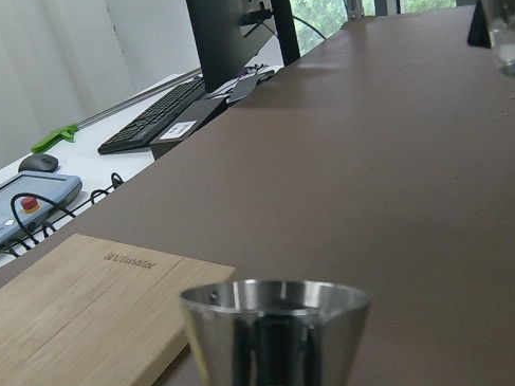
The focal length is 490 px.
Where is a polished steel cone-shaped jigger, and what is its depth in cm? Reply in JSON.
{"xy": [273, 344], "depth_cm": 10.7}
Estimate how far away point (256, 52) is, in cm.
111.6
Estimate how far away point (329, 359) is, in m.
0.109
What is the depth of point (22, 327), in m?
0.447
